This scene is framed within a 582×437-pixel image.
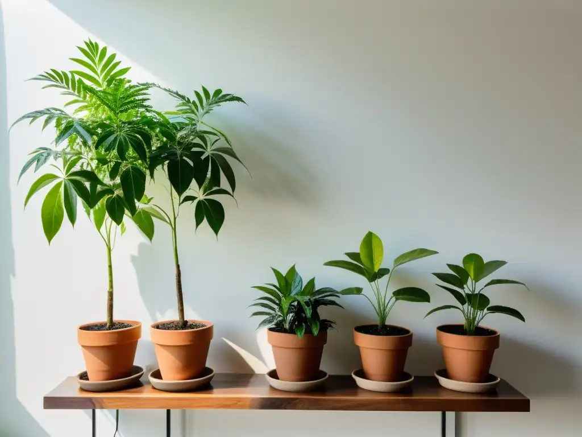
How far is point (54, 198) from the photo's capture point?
3.86 feet

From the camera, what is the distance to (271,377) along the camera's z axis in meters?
1.34

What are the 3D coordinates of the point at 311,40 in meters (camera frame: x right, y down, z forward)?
(0.07, -0.56, 1.49)

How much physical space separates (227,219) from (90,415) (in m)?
0.75

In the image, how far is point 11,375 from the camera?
4.91ft

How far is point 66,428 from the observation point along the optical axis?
149 cm

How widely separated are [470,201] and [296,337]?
695mm

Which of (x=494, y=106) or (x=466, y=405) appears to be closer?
(x=466, y=405)

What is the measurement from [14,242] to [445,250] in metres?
1.36

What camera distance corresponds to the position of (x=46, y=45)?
150 cm

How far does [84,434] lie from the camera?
58.7 inches

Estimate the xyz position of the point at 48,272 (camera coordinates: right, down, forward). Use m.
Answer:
(-0.77, 0.17, 1.50)

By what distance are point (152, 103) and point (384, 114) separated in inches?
28.8

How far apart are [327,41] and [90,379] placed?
1.21 metres

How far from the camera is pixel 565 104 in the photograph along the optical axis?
58.3 inches

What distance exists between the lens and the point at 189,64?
1.50 m

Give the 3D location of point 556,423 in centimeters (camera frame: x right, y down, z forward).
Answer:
(82, 64, 147)

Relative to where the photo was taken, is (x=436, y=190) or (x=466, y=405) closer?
(x=466, y=405)

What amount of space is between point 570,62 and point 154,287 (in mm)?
1484

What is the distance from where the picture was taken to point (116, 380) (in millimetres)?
1285
